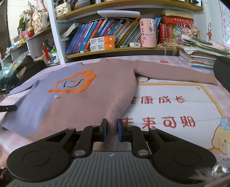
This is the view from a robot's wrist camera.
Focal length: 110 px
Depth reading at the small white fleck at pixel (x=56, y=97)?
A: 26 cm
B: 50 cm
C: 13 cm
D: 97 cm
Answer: A
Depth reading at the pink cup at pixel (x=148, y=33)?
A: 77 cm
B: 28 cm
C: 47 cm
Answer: C
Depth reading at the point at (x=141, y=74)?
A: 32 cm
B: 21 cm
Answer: A
